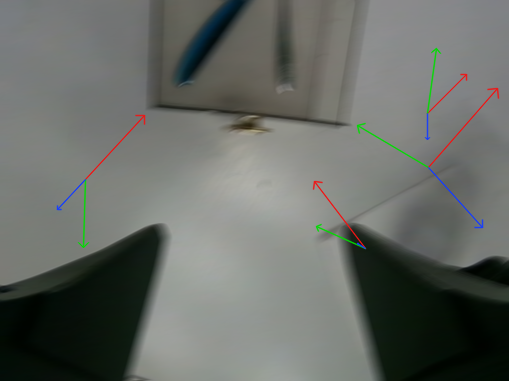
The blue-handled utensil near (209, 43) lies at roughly 28 centimetres from the camera.
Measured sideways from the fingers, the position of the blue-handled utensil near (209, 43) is 4 centimetres to the left.
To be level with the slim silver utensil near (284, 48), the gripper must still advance 22 centimetres.
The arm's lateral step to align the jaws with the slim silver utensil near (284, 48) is 3 centimetres to the right.
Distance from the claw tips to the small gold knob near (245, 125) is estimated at 14 centimetres.
